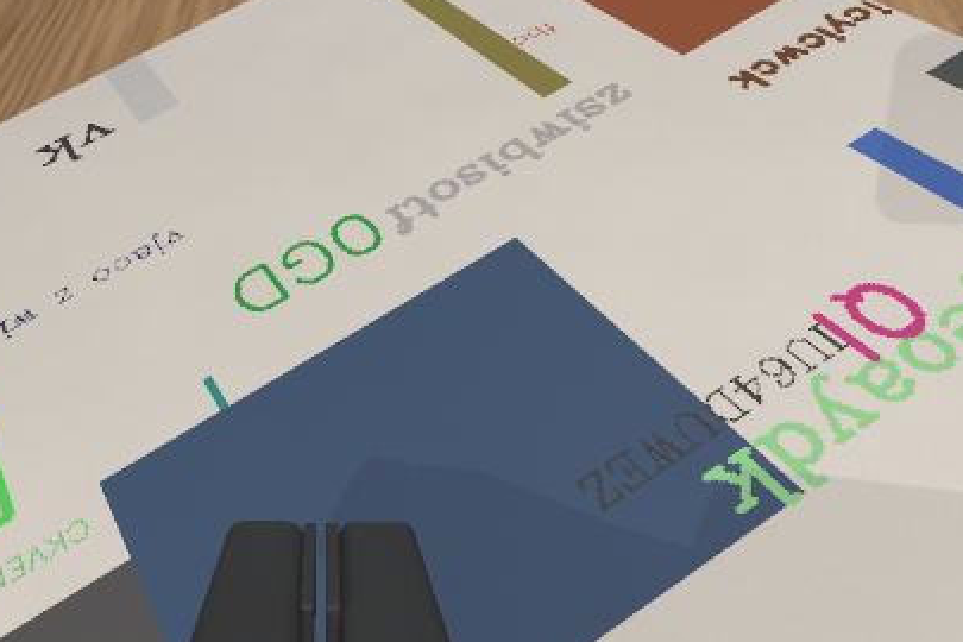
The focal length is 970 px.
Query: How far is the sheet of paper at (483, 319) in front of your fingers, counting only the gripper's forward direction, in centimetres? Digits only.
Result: 3.8
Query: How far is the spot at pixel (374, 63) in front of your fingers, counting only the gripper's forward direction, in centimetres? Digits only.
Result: 10.2
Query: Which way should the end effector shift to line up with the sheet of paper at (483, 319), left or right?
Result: right
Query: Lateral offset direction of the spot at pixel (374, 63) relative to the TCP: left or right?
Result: right
